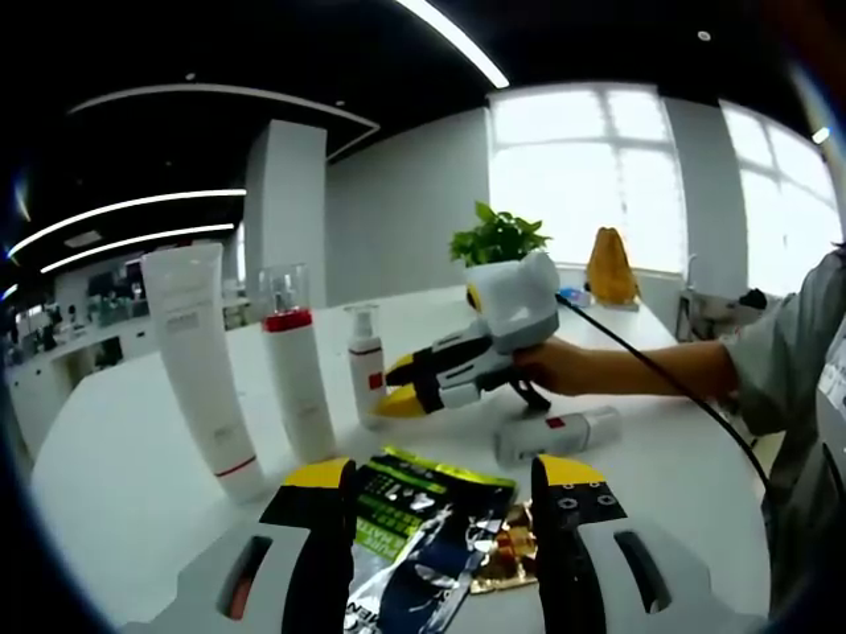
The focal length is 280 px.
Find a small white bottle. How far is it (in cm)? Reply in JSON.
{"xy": [365, 344], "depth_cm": 25.8}
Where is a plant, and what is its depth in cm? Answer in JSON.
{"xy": [504, 238], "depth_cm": 91.7}
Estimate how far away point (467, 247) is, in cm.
101.1
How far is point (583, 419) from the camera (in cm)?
22.6
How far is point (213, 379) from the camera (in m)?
0.142
